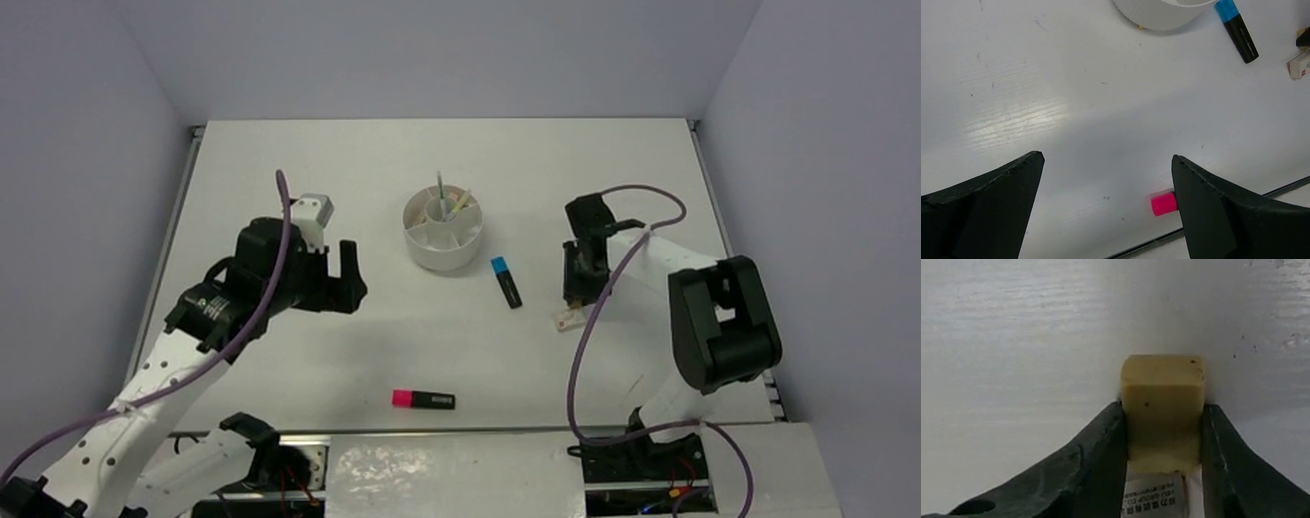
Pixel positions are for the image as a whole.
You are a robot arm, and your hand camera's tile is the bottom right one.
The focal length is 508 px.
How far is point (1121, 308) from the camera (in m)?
0.13
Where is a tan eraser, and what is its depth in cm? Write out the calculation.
Pixel: (1162, 391)
Edge pixels: (1125, 415), (1202, 415)
Apparent size = 1202 - 1125 = 77 px
Actual size ~ 2.0 cm
Depth = focal length * actual size / apparent size = 508 * 2.0 / 77 = 13.2 cm
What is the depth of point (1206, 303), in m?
0.13
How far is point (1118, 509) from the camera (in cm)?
12.3
